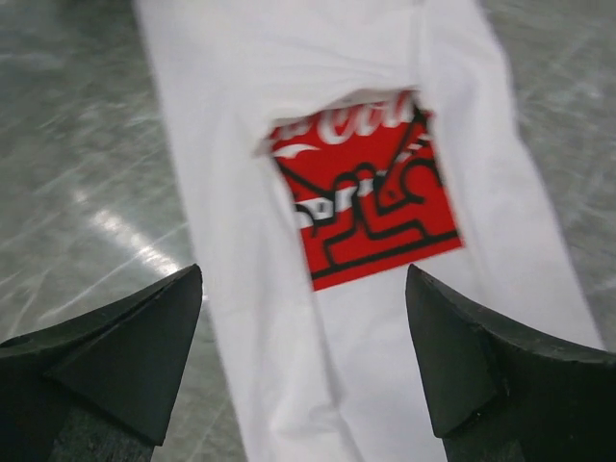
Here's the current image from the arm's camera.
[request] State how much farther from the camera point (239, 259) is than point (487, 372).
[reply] The depth gap between point (487, 372) and the farther point (239, 259) is 10.2 inches.
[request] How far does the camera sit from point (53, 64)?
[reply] The estimated depth of point (53, 64) from the camera is 14.2 inches.
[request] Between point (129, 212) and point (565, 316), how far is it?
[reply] From point (565, 316) to point (129, 212) it is 15.6 inches.
